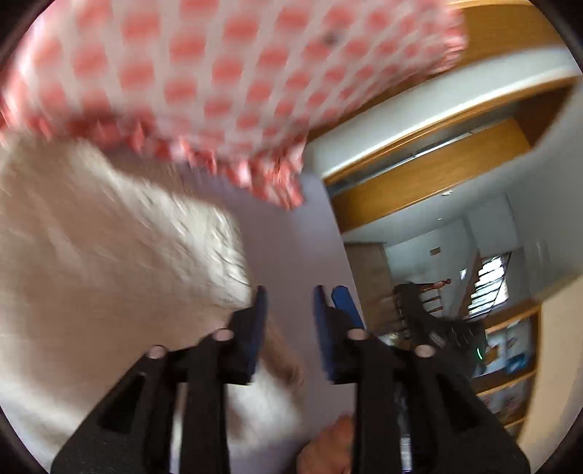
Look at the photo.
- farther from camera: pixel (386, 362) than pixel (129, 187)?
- no
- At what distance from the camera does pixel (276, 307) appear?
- 26.1cm
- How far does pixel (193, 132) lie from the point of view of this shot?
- 21.5cm
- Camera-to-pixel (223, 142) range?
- 24.9cm
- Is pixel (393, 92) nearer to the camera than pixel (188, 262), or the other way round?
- pixel (188, 262)
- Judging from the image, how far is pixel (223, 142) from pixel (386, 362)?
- 27.2cm
